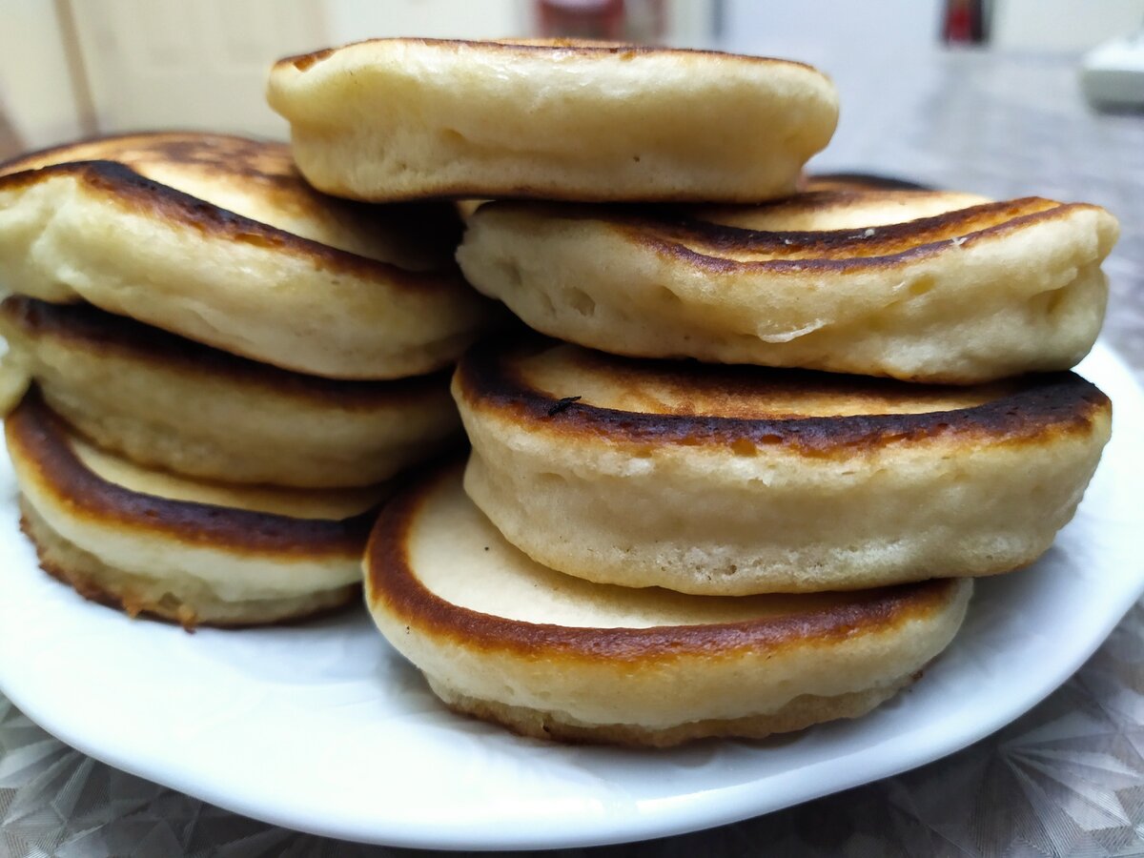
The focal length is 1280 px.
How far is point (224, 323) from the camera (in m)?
0.205
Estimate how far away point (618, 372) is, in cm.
20.4
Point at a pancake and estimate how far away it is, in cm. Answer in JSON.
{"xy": [768, 469], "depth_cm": 17.6}
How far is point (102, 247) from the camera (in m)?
0.202
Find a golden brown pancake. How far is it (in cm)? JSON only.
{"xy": [810, 278], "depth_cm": 18.6}
